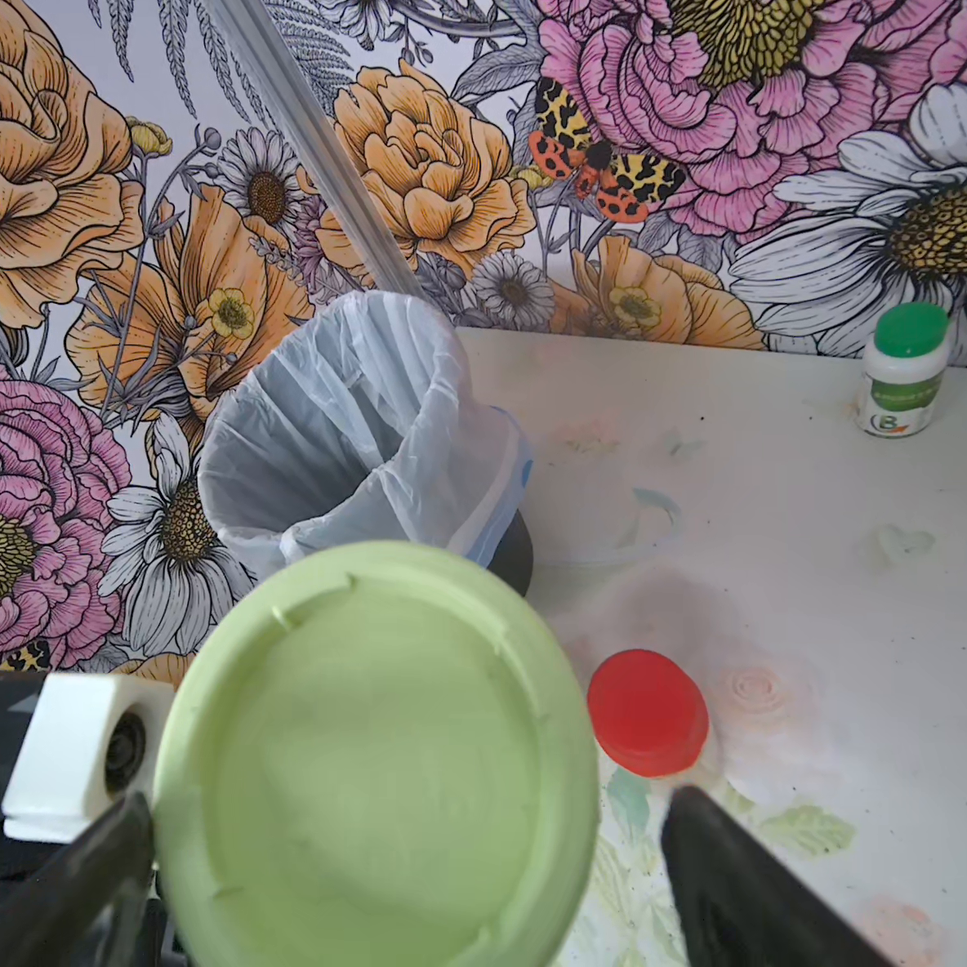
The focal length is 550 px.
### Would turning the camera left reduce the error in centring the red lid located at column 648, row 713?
no

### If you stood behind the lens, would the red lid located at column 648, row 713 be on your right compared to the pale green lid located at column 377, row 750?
yes

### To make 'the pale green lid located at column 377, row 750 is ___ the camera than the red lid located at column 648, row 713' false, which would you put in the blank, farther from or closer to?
farther from

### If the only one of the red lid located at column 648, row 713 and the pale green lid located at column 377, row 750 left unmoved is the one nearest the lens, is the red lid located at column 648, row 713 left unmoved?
no

